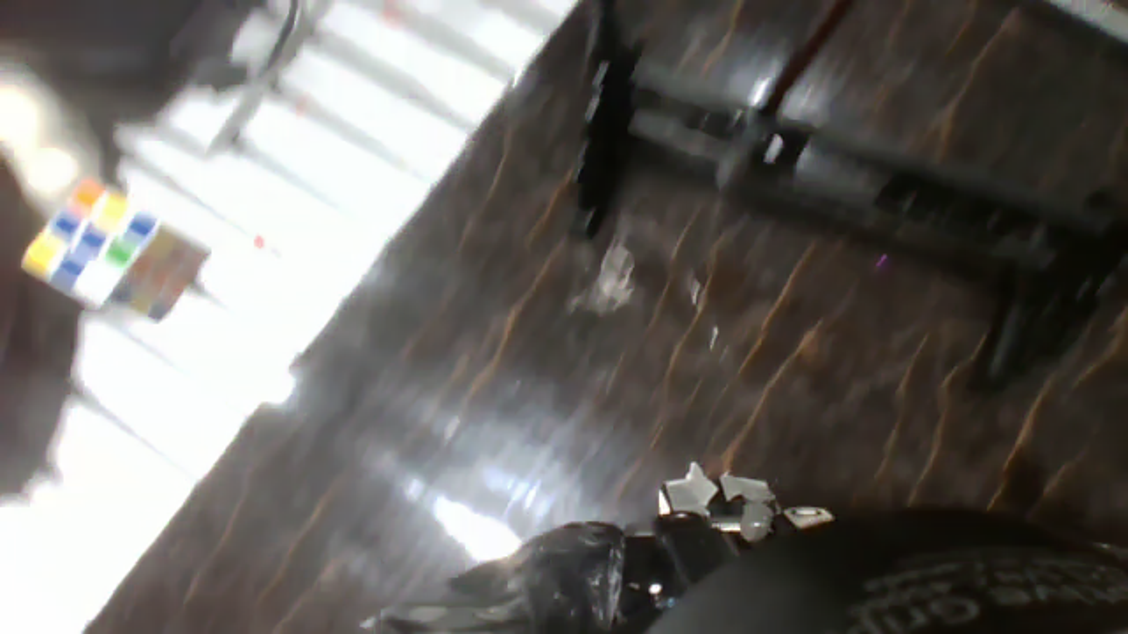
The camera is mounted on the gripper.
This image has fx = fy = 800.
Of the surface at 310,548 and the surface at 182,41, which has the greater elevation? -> It's the surface at 182,41.
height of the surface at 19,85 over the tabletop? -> It's 6 cm up.
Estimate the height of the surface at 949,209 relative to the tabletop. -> It's 10 cm up.
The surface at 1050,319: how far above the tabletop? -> Its height is 6 cm.
